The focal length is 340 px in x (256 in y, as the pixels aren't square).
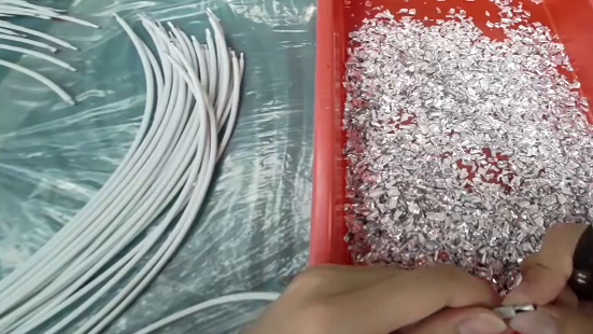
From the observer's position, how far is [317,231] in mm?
207

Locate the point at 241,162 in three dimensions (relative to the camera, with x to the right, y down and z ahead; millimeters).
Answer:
(-36, -7, 283)

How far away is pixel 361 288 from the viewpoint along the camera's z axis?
136 mm

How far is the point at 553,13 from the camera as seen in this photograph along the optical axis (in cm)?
24.3

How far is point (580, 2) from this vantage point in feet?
0.671

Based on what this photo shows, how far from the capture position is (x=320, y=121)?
215mm

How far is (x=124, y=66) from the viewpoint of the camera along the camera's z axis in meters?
0.319

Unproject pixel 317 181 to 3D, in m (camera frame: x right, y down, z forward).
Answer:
(0.012, 0.010, 0.211)

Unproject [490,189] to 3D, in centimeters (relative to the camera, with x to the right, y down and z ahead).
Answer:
(13.7, 2.8, 23.9)

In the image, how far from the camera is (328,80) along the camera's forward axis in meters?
0.217

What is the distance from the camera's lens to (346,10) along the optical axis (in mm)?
289

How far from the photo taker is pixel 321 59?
222mm
